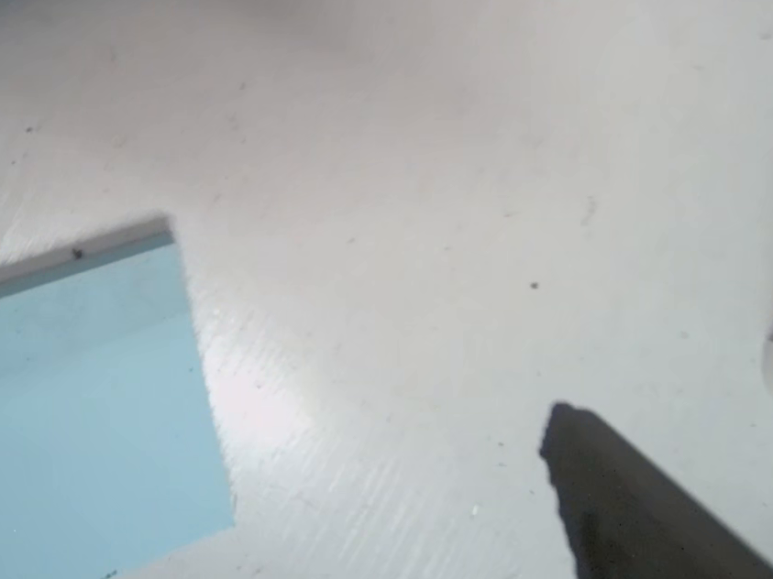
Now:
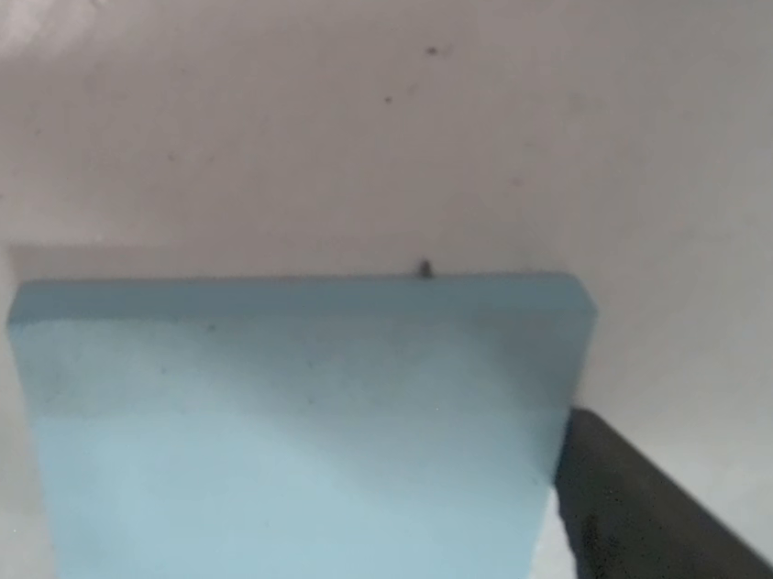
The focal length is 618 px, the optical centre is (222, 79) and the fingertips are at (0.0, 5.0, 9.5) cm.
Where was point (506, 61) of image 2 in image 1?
[74, 125]
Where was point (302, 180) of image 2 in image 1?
out of view
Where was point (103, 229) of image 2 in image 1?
out of view
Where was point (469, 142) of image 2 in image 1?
[71, 173]
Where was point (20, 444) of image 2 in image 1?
out of view
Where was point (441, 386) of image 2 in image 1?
[105, 320]
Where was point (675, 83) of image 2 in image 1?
[170, 115]
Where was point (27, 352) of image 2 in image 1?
out of view
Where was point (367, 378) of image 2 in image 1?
[53, 332]
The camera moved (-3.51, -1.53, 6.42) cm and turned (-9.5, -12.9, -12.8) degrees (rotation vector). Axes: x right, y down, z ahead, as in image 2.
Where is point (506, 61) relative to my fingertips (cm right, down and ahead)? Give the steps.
In image 1: (74, 125)
Lens distortion: small
With the camera's turn undone = (74, 125) rotated by (9.5, 12.9, 12.8) degrees = (220, 5)
Disparity in x = 220 - 506 = -286 px
Pixels from centre = 220 - 222 = -2 px
Depth = (focal length * move right - pixels from centre * move ahead) / disparity = (618 * (-3.51) - (-2) * 6.42) / (-286) = (-2169.18 - (-12.84)) / (-286) = -2156.34 / (-286) = 7.5 cm
Right of the camera = (x - centre x) * depth / focal length = (506 - 222) * 7.5 / 618 = 3.4 cm
Down from the camera = (y - centre y) * depth / focal length = (61 - 79) * 7.5 / 618 = -0.2 cm
From the fingertips = (right, down, depth) - fingertips = (3.4, -0.2, 7.5) - (0.0, 5.0, 9.5) = (3.4, -5.2, -2.0) cm
Between the fingers? no
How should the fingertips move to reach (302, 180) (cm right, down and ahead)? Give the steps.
In image 1: out of view, so can't triangulate
Depth by eye ~ 8.3 cm
Right of the camera = (x - centre x) * depth / focal length = (302 - 222) * 8.3 / 618 = 1.1 cm
Down from the camera = (y - centre y) * depth / focal length = (180 - 79) * 8.3 / 618 = 1.4 cm
From the fingertips = (right, down, depth) - fingertips = (1.1, 1.4, 8.3) - (0.0, 5.0, 9.5) = (1.1, -3.6, -1.2) cm
Between the fingers? no
